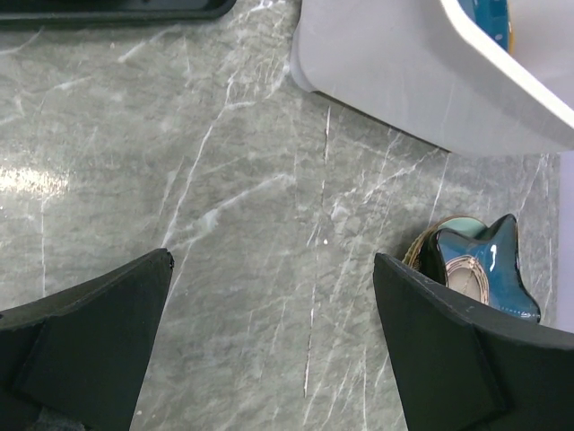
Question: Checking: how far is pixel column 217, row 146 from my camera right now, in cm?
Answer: About 28.7 centimeters from the camera.

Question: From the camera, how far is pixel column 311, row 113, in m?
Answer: Somewhere near 0.341 meters.

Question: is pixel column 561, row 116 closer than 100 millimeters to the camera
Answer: No.

